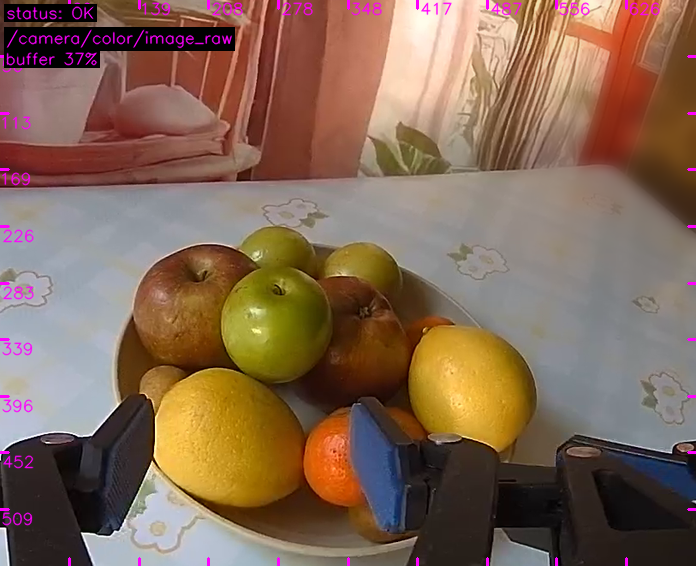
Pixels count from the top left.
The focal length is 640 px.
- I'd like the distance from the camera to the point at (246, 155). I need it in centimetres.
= 58.3
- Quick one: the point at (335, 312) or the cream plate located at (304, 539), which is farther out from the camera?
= point at (335, 312)
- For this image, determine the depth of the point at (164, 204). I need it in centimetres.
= 42.9
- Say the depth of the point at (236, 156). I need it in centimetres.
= 57.7
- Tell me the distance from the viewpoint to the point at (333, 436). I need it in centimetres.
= 23.2
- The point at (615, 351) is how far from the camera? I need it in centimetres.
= 39.8
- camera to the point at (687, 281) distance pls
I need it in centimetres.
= 49.1
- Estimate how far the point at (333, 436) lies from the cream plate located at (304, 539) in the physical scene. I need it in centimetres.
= 5.0
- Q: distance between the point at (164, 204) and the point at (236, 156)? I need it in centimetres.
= 16.3
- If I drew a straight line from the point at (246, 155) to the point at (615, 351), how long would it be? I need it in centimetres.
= 36.7
